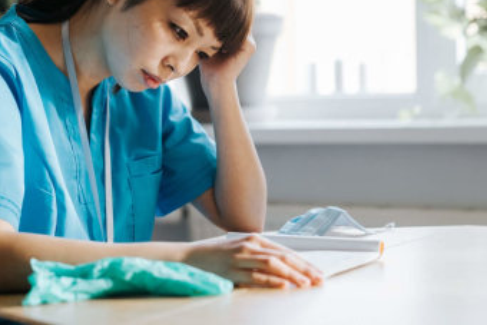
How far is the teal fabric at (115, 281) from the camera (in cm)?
87.1
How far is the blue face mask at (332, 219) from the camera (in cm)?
124.5
